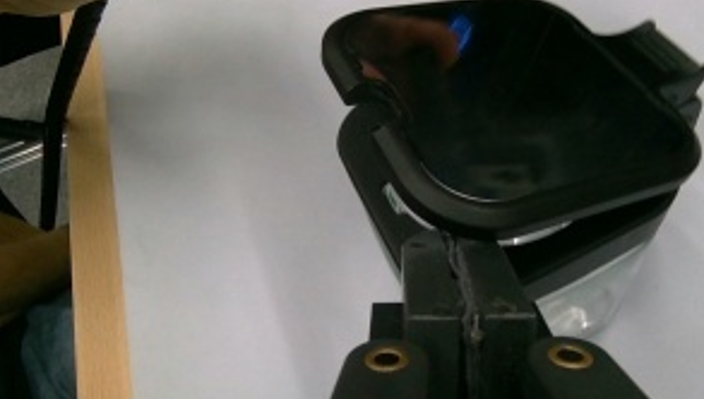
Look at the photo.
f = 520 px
Of the pair the spot at column 683, row 260 and the lid at column 520, row 104, the one farther out is the spot at column 683, row 260.
From the lens, the spot at column 402, row 30 is about 143 millimetres away.
Seen from the camera, the spot at column 239, row 123 lies at a depth of 283 millimetres.
The estimated depth of the spot at column 128, row 174 from the camera is 282 millimetres.
